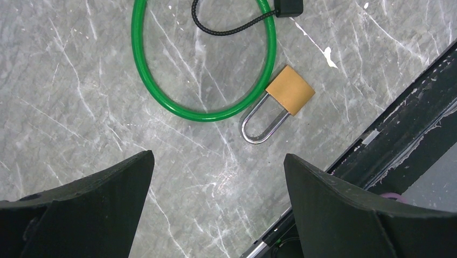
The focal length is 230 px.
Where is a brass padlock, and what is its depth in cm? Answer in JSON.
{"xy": [289, 90], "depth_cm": 31.2}
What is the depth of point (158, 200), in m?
0.345
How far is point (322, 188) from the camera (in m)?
0.090
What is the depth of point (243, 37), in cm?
30.9
